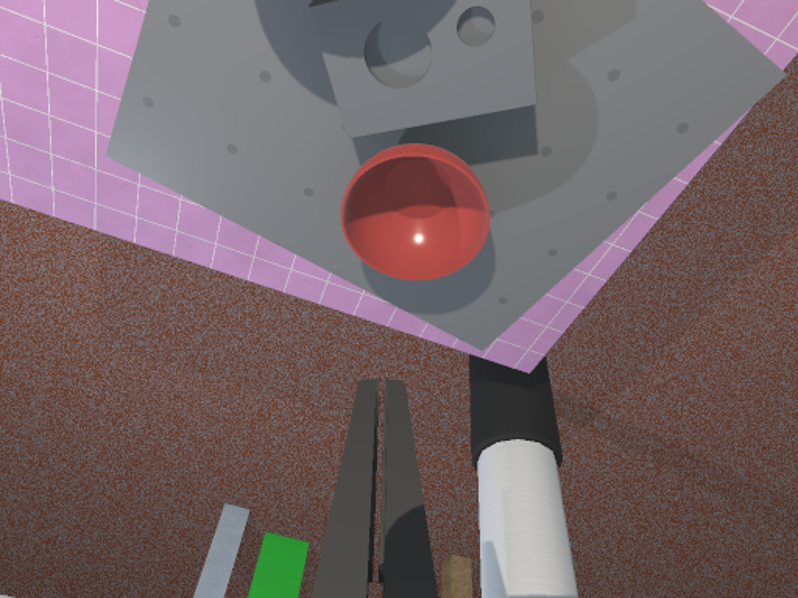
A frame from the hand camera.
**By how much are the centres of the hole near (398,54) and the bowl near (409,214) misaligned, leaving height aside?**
About 9.9 centimetres.

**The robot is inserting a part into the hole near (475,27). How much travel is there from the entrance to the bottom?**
About 0.5 centimetres.

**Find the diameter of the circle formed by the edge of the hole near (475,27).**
About 1.9 centimetres.

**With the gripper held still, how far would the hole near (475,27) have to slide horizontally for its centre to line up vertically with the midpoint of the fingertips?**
About 2.5 centimetres.

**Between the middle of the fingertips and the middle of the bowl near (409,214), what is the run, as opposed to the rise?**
About 10.6 centimetres.

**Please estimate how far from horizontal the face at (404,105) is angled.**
About 0°.

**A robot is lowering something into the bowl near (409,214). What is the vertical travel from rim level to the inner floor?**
About 4.0 centimetres.

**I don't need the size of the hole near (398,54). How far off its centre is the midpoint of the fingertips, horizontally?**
About 1.7 centimetres.

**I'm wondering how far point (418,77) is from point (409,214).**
About 10.8 centimetres.

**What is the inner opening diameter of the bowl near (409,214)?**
About 9.1 centimetres.

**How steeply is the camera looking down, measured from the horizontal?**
About 49°.

